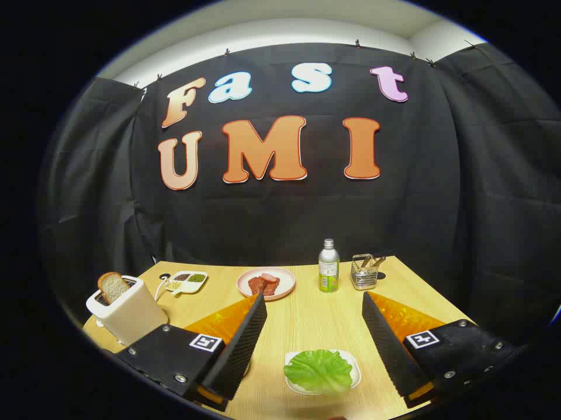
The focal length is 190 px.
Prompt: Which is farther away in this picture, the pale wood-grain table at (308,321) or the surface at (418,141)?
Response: the surface at (418,141)

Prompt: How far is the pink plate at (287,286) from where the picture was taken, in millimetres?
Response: 599 millimetres

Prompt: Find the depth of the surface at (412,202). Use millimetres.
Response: 719 millimetres

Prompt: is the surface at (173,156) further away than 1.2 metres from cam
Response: nope

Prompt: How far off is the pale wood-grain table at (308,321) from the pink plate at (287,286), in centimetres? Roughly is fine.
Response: 19 centimetres

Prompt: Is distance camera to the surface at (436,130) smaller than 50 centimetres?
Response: nope

